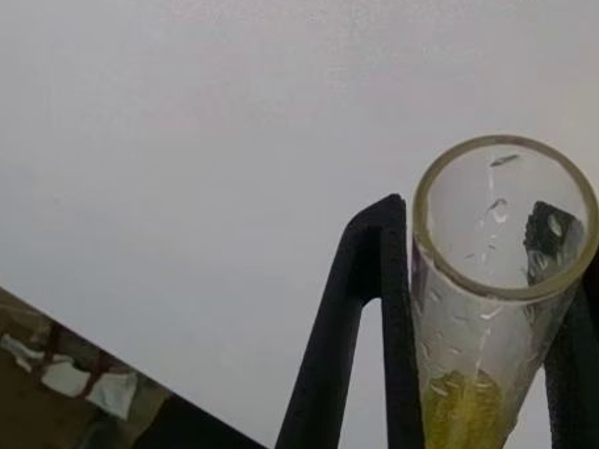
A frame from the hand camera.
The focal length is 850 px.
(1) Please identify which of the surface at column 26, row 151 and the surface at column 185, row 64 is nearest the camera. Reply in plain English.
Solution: That's the surface at column 185, row 64.
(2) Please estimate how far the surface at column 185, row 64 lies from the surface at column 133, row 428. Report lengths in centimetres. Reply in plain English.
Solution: It comes to 251.0 centimeters.
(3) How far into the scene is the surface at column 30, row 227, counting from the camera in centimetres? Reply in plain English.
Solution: I'd estimate 41.1 centimeters.
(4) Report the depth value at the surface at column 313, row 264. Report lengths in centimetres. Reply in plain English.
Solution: Roughly 34.2 centimeters.
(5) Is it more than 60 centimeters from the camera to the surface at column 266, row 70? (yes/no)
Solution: no
